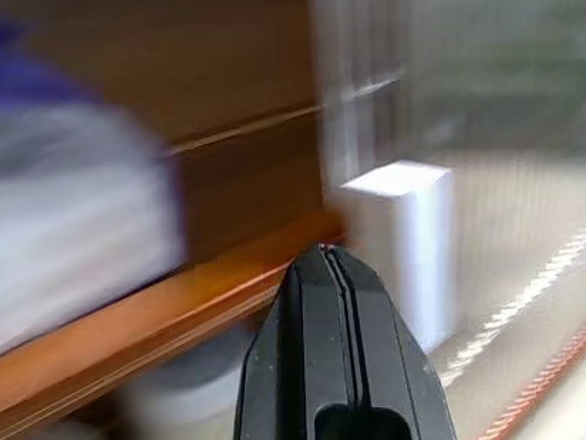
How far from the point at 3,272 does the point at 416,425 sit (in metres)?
0.089

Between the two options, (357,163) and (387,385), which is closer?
(387,385)

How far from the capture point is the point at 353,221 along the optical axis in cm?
16.6

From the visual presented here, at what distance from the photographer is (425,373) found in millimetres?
76

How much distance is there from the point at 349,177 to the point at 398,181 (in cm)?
1.4

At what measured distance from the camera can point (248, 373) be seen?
75 millimetres

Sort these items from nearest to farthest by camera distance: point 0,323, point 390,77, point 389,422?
point 389,422 → point 0,323 → point 390,77

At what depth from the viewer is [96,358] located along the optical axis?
0.425 feet

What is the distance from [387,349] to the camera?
7.8 cm

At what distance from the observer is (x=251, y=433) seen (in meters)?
0.067

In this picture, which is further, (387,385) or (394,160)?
(394,160)

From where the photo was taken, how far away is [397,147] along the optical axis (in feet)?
0.556

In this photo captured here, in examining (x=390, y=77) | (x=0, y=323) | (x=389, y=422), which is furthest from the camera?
(x=390, y=77)

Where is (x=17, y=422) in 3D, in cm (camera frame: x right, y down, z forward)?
(-6.0, 4.4, 12.0)

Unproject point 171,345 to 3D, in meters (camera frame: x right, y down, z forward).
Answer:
(-0.031, 0.032, 0.143)

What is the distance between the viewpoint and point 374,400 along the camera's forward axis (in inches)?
2.73

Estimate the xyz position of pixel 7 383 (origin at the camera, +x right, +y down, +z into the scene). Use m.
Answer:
(-0.062, 0.036, 0.121)

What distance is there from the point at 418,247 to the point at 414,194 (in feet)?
0.056

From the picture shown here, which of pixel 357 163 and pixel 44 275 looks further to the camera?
pixel 357 163

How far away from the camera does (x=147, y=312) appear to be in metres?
0.143

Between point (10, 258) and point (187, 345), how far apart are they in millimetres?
50

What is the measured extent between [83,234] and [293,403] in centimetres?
7.8

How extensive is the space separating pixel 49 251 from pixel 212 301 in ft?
0.145
